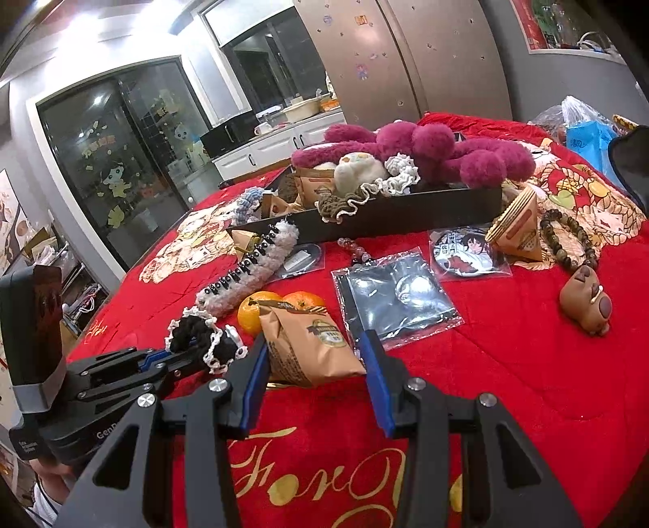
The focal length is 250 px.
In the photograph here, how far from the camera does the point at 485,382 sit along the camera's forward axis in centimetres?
10.2

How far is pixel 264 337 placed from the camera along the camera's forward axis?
0.110 m

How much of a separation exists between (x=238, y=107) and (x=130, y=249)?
1606 mm

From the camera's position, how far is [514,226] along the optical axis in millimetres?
135

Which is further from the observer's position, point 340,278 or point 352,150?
point 352,150

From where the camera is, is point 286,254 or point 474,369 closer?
point 474,369

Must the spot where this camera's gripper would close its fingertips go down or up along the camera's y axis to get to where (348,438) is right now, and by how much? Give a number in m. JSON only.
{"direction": "down", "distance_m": 0.052}

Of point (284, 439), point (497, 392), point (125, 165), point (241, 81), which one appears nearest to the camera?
point (497, 392)

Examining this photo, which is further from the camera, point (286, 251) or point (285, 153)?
point (285, 153)

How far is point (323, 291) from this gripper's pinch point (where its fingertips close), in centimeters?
8.2

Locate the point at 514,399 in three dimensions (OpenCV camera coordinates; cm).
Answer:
(10.3, 6.7, 8.6)

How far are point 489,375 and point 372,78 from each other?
1.305 meters

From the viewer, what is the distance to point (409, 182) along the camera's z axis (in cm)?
20.1

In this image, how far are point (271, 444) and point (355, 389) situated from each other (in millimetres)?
60

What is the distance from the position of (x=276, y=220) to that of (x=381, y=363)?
0.701 ft

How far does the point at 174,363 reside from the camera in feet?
0.472

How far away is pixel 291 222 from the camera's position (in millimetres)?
249

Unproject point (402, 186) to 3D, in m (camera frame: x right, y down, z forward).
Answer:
(0.076, -0.076, 0.205)

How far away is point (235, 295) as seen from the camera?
22.9cm

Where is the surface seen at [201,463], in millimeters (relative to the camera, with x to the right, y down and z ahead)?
(-28, 46, 42)

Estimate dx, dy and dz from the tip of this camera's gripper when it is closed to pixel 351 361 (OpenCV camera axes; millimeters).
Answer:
(14, 3, -24)

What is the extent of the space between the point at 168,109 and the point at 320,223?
8.012 ft

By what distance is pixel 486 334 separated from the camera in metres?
0.122

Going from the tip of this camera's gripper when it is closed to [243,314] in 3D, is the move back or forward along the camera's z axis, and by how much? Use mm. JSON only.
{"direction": "forward", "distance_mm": 56}

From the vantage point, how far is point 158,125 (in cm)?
155.3

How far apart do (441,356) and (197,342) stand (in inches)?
6.13

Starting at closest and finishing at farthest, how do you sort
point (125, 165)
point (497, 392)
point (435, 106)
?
point (497, 392) → point (435, 106) → point (125, 165)
